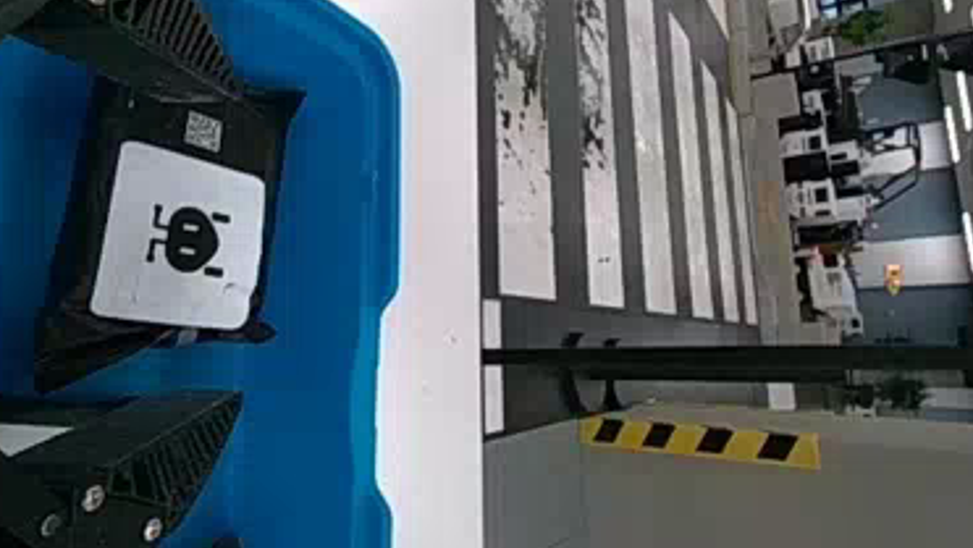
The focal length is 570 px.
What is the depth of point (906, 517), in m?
1.60
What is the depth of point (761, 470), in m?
1.83
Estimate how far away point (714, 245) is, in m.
4.33
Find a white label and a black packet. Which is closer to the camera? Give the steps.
White label: pixel (184, 232), depth ≈ 21.8 cm
Black packet: pixel (87, 342), depth ≈ 19.5 cm
Depths: 19.5 < 21.8
Closer to the camera: black packet
